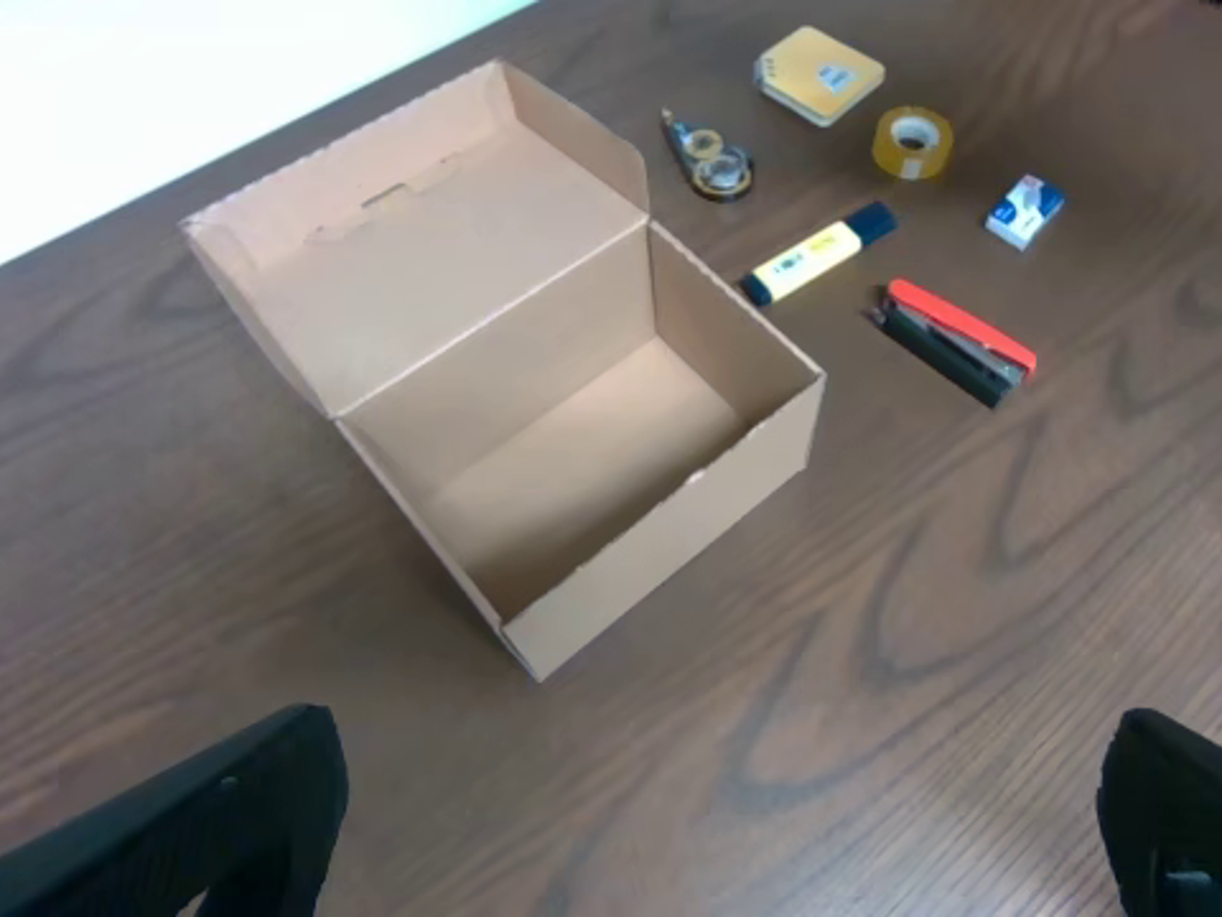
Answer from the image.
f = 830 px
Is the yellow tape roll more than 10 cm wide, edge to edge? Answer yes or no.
No.
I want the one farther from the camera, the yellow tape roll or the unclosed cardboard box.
yellow tape roll
